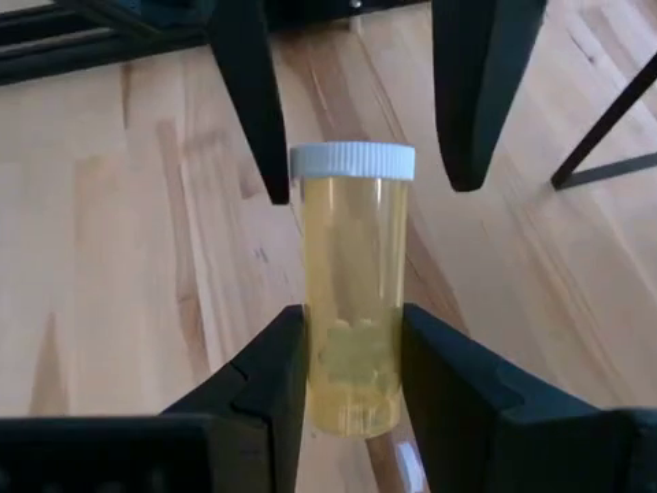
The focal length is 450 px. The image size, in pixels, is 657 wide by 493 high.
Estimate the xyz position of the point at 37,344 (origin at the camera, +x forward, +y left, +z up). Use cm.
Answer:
(29.5, 19.9, -6.7)

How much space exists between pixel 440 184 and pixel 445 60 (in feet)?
0.868

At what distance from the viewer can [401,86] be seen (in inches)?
15.52

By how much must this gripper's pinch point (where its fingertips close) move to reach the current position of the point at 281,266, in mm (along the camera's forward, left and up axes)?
(212, 41, 4)

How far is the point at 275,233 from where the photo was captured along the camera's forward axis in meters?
0.333

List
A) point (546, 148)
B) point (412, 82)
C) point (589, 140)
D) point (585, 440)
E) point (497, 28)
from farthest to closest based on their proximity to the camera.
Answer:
1. point (412, 82)
2. point (546, 148)
3. point (589, 140)
4. point (497, 28)
5. point (585, 440)

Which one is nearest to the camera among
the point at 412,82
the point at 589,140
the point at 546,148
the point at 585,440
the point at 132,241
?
the point at 585,440

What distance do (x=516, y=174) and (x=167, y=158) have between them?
282mm

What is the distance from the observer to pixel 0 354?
0.958 ft

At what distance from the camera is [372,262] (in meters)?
0.093

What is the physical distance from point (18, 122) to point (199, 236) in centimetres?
20.6

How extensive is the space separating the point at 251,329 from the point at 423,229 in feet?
0.479

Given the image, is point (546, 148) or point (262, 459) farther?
point (546, 148)

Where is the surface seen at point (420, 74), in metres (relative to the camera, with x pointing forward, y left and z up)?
(0.400, -0.083, 0.154)

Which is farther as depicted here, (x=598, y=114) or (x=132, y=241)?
(x=598, y=114)

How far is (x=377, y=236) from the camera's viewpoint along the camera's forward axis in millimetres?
92

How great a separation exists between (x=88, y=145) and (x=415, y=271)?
288mm

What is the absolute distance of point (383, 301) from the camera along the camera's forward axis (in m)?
0.095

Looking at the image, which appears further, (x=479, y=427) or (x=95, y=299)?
(x=95, y=299)

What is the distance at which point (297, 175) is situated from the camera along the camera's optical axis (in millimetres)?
96

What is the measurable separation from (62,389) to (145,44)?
11.98 inches

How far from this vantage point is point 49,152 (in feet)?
1.190

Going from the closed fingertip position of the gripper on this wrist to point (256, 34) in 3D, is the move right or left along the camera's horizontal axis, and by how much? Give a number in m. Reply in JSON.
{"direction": "left", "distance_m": 0.023}

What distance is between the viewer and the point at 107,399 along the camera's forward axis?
28.1 centimetres

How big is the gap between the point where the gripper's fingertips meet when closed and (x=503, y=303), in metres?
0.233

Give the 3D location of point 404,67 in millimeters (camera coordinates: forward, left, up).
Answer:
(403, -68, 162)

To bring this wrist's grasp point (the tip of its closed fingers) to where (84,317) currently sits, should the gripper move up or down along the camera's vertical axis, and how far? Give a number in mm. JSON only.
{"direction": "down", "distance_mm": 31}
